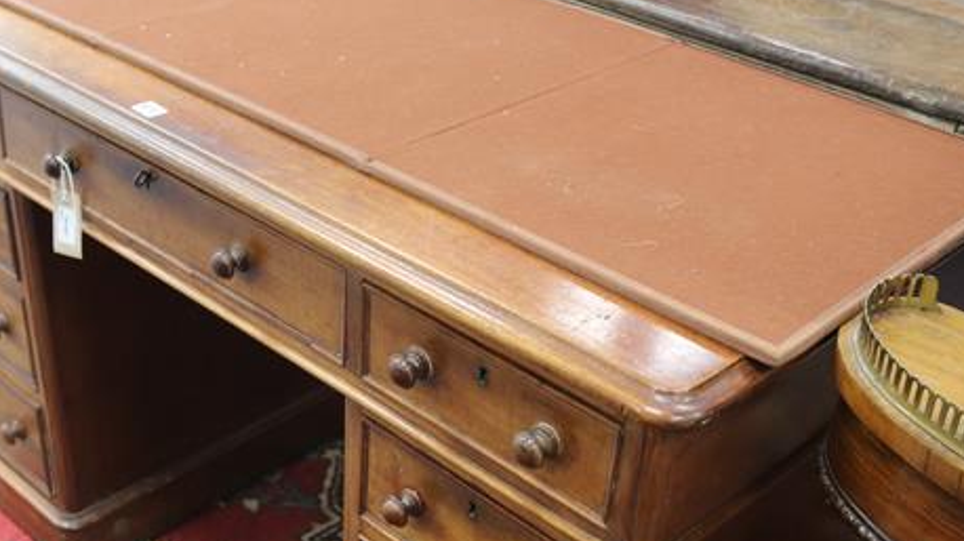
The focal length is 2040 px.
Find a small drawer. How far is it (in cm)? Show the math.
Position in the image: (186, 224)
Edge pixels: (1, 106), (342, 321)
Span in pixels = sqrt((342 - 1)^2 + (321 - 106)^2) = 403 px
True span ≈ 43.0 cm
Distance from the camera = focal length * true span / span in pixels = 2040 * 43.0 / 403 = 217.7 cm
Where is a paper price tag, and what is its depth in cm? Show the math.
Position in the image: (66, 213)
Edge pixels: (59, 156), (70, 255)
Span in pixels = sqrt((70 - 59)^2 + (255 - 156)^2) = 100 px
True span ≈ 11.3 cm
Distance from the camera = focal length * true span / span in pixels = 2040 * 11.3 / 100 = 230.5 cm
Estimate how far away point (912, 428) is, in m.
1.695
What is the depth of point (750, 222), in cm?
198.1
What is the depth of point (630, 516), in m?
1.852
